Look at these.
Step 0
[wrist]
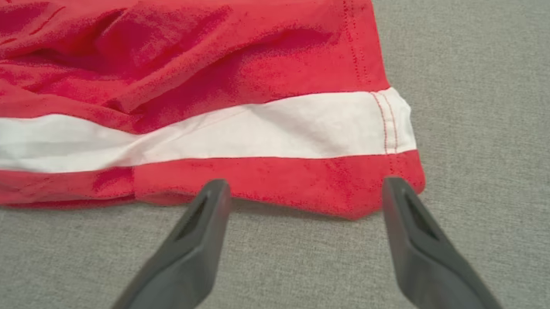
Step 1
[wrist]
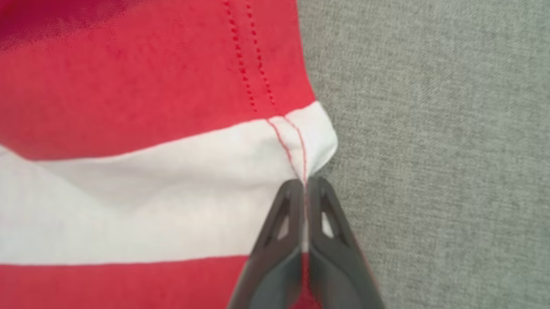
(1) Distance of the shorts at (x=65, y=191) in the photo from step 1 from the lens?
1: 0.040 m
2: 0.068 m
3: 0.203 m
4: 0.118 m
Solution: 4
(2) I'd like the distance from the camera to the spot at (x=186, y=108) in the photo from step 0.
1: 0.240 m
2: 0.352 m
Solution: 1
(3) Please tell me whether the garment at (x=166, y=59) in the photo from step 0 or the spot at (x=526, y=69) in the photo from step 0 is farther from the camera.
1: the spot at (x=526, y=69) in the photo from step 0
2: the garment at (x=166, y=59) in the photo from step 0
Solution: 1
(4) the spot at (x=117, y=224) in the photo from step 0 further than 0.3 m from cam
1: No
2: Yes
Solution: 1
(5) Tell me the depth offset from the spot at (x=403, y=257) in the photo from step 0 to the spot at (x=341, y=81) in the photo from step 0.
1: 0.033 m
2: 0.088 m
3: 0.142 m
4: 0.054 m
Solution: 3
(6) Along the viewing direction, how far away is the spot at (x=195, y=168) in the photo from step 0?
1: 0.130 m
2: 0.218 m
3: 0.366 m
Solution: 2
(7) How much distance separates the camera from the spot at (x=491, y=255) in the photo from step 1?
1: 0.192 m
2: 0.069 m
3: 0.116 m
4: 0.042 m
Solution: 3
